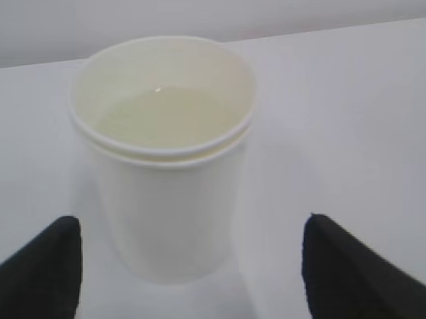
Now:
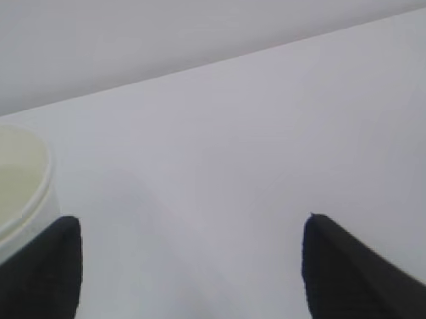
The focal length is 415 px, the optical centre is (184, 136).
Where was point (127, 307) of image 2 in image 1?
[272, 262]
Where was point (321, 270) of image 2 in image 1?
on the gripper
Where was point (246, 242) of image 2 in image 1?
[408, 220]
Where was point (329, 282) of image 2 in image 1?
on the gripper
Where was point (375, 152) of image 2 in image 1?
out of view
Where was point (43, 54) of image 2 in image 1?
out of view
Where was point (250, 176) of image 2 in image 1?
[407, 150]
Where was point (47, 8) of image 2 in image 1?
out of view
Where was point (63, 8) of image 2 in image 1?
out of view
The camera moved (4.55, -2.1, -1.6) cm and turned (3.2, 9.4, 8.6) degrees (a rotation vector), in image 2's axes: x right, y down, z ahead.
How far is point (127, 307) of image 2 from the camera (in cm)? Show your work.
In image 1: (272, 262)
Lens distortion: small
With the camera's turn undone = (272, 262) rotated by (-3.2, -9.4, -8.6) degrees = (223, 275)
Shift in x = 223 − 127 = 96 px
Pixels from centre = 223 − 184 = 39 px
Depth = (focal length × move right − pixels from centre × move ahead) / shift = (415 × 4.55 − 39 × (-1.6)) / 96 = (1888.25 − (-62.4)) / 96 = 1950.65 / 96 = 20.3 cm
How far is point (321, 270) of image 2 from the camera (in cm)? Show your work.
In image 1: it moves with the camera, so can't triangulate
Estimated depth ≈ 10.4 cm
